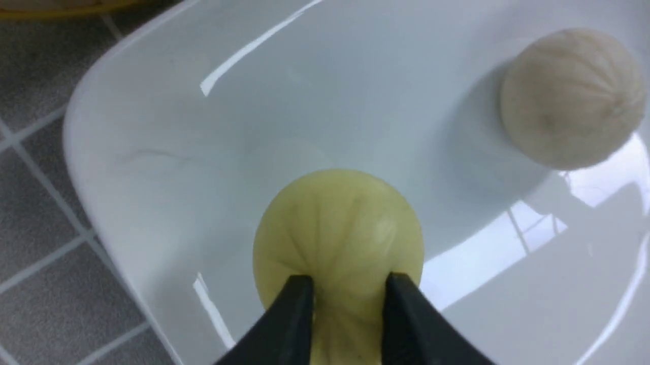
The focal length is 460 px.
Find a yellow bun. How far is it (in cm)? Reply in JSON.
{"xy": [339, 233], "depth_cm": 10.8}
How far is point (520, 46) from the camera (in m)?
0.197
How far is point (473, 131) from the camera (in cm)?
19.6
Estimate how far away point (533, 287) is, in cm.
21.7
